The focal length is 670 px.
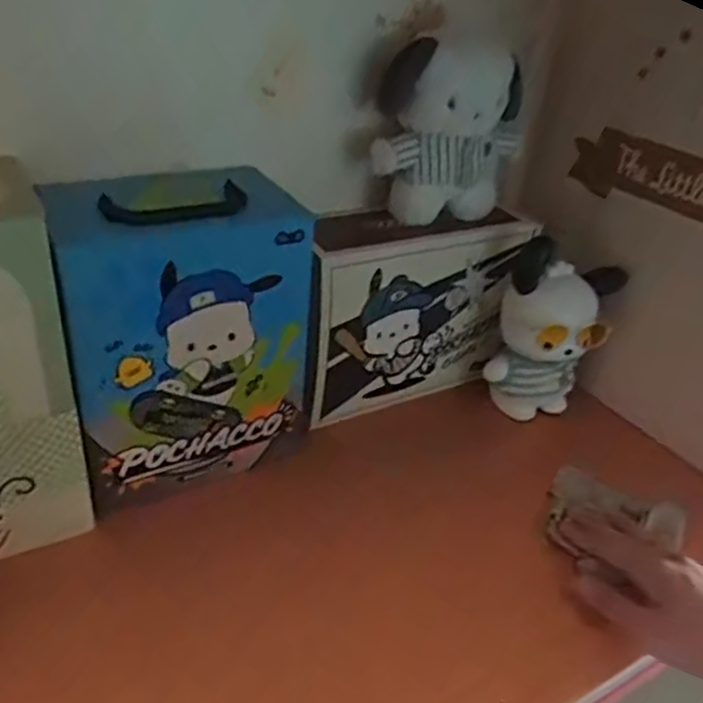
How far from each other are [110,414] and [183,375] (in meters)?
0.062

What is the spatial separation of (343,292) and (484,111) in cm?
21.9

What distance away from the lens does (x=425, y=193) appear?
641 millimetres

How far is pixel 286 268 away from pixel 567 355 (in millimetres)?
312

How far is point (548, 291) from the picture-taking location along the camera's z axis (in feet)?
2.166

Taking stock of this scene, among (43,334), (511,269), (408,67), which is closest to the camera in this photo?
(43,334)

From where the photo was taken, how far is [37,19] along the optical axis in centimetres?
75.7

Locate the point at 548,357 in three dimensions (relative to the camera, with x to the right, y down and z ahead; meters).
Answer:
(0.198, 0.006, 0.675)

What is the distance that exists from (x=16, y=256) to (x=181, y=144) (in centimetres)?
43.6

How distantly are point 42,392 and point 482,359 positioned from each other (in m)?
0.467

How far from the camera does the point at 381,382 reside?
2.259 ft

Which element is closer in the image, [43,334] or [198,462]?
[43,334]

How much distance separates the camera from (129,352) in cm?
49.6

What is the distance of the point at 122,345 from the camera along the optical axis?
1.613ft

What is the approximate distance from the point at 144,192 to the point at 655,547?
18.79 inches

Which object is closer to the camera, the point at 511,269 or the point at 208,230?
the point at 208,230

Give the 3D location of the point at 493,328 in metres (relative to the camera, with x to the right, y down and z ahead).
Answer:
(0.155, -0.025, 0.730)

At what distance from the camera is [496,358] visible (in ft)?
2.319

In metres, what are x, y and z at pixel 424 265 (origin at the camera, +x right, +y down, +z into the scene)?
(0.069, -0.081, 0.633)

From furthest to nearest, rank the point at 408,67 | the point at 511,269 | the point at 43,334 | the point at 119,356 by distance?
the point at 511,269 → the point at 408,67 → the point at 119,356 → the point at 43,334

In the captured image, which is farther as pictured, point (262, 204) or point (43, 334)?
point (262, 204)

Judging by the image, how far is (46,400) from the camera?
468mm

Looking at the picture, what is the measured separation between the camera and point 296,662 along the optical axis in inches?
20.64
